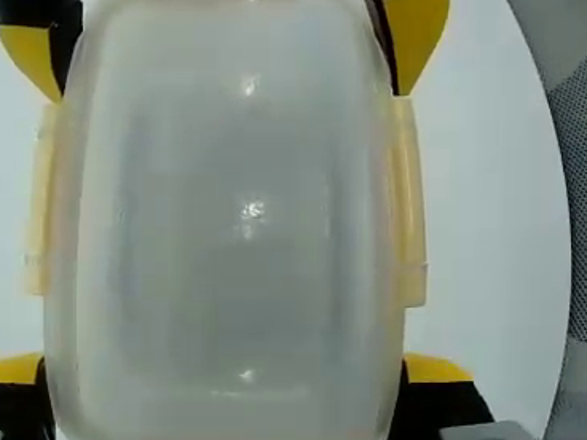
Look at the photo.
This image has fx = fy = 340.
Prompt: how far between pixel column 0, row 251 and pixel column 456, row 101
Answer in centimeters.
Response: 29.1 cm

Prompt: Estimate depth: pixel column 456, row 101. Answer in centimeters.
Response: 18.1 cm

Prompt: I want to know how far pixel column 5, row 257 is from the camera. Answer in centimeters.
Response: 14.5 cm

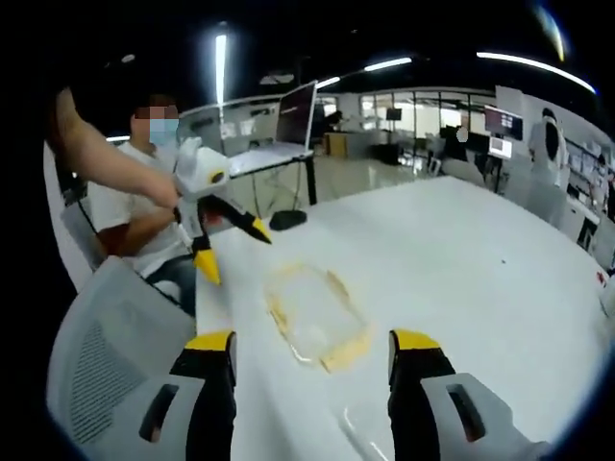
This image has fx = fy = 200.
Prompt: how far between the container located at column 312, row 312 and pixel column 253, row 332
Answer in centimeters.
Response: 9.1 cm

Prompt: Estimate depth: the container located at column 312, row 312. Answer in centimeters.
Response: 28.2 cm

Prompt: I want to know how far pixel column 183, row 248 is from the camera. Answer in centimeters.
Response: 57.7 cm

